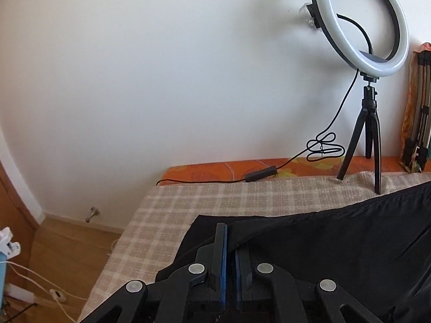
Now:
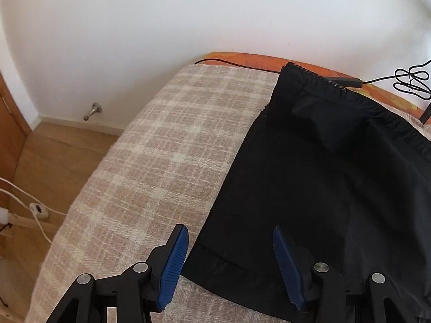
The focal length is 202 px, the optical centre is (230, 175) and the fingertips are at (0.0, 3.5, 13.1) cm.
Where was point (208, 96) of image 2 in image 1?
[163, 216]
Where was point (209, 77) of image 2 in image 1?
[164, 198]
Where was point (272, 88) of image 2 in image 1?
[203, 201]
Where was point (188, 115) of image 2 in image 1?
[150, 233]
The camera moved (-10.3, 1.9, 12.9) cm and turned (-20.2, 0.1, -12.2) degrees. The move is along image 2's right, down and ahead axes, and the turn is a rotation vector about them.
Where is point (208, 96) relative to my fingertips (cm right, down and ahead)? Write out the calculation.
Same point in image 1: (163, 216)
Lens distortion: too large to triangulate
Depth by eye ≈ 23.8 cm
Right of the camera ≈ -2.6 cm
Down from the camera ≈ -9.9 cm
From the fingertips = (right, down, depth) − fingertips = (-2.6, -9.9, 23.8) − (0.0, 3.5, 13.1) = (-2.6, -13.4, 10.7) cm
Between the fingers? no
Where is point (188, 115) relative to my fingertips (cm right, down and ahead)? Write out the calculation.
Same point in image 1: (150, 233)
Lens distortion: too large to triangulate
Depth by eye ≈ 21.6 cm
Right of the camera ≈ -4.7 cm
Down from the camera ≈ -6.8 cm
From the fingertips = (right, down, depth) − fingertips = (-4.7, -6.8, 21.6) − (0.0, 3.5, 13.1) = (-4.7, -10.3, 8.5) cm
Between the fingers? no
